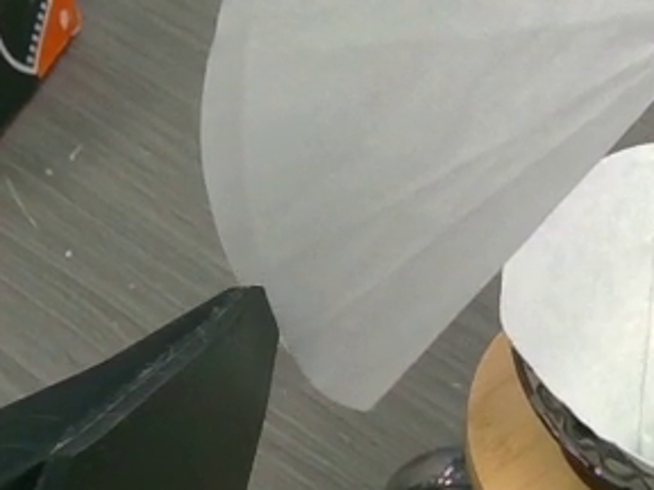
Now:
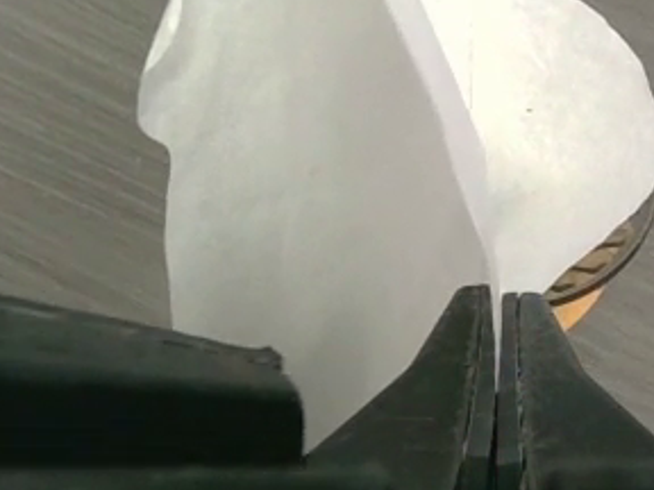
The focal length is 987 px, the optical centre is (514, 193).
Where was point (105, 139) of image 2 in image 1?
hidden
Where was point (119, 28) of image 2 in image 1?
hidden
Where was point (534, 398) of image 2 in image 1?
on the gripper
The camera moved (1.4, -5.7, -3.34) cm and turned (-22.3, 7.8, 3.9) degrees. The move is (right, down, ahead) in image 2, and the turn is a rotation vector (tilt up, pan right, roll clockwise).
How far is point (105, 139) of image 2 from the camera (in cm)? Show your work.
Same point in image 1: hidden, so can't triangulate
Depth by eye ≈ 45.7 cm
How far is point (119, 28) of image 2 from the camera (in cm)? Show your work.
Same point in image 1: hidden, so can't triangulate
Depth by eye ≈ 47.8 cm
